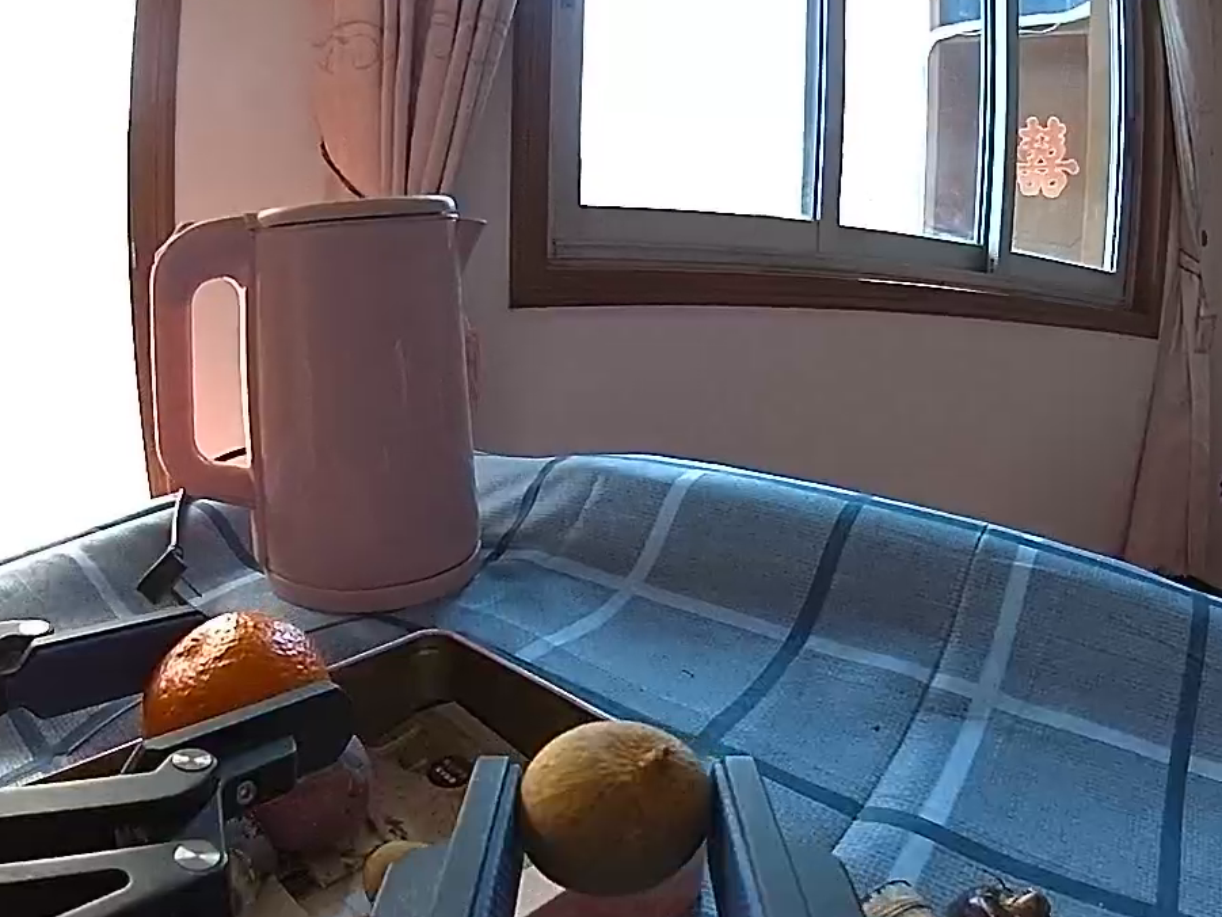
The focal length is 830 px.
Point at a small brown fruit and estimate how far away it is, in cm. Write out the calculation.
Location: (616, 805)
Edges: (520, 808), (711, 808)
Size in pixels = 711 - 520 = 191 px
Real size: about 2.6 cm
Depth = focal length * real size / size in pixels = 830 * 2.6 / 191 = 11.3 cm
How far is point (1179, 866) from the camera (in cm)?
26.3
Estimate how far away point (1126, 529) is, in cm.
212.5
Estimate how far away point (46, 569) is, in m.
0.430
